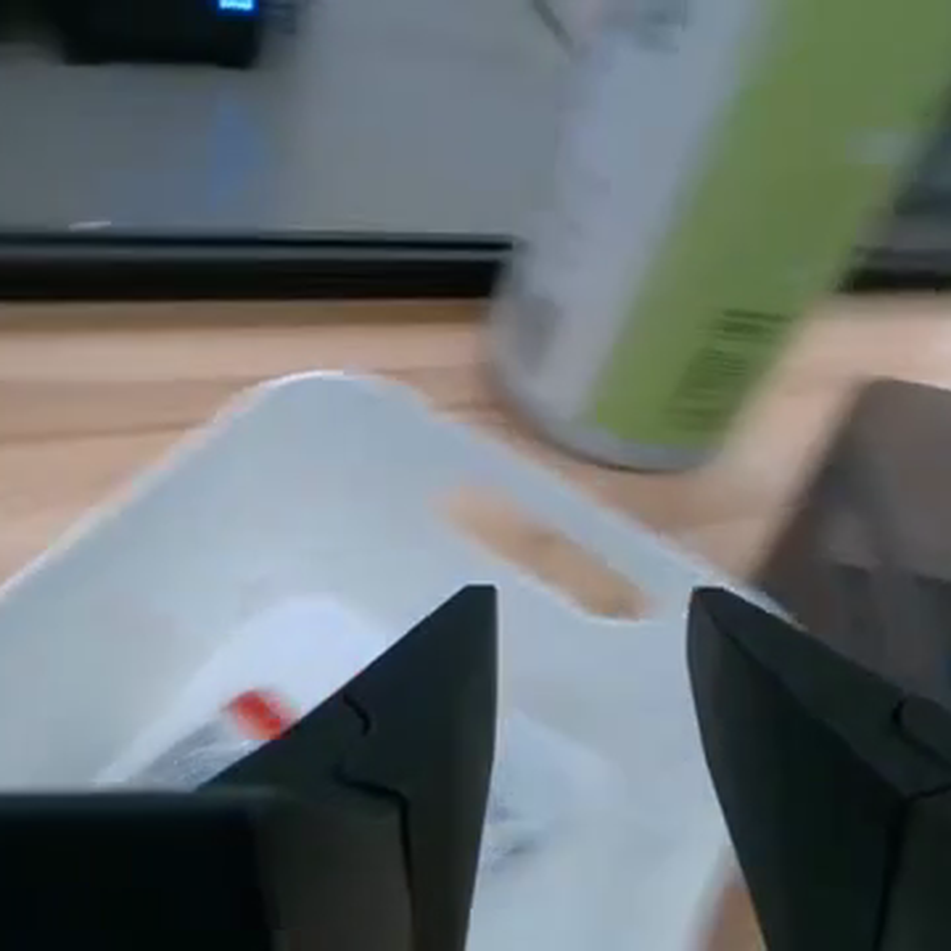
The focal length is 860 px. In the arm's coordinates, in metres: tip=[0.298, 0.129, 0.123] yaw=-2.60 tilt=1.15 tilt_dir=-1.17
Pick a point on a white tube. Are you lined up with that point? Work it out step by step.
White tube: at (273, 693)
Where the gripper would land if lowered straight down: (392, 940)
Gap right in the picture ~ -0.039 m
Gap up in the picture ~ 0.055 m
Picture right, in the arm's axes = (cos(yaw), sin(yaw)) = (cos(-2.60), sin(-2.60)) = (-0.857, -0.516)
Picture up, in the arm's axes = (-sin(yaw), cos(yaw)) = (0.516, -0.857)
Move = gap right * picture right + gap up * picture up = -0.039 * (-0.857, -0.516) + 0.055 * (0.516, -0.857) = (0.062, -0.027) m
Target = tip + move = (0.298, 0.129) + (0.062, -0.027) = (0.360, 0.102) m
Length of the move = sqrt(0.062**2 + (-0.027)**2) = 0.068 m
Lined up (within 0.02 m)? 0.068 >= 0.02, so no
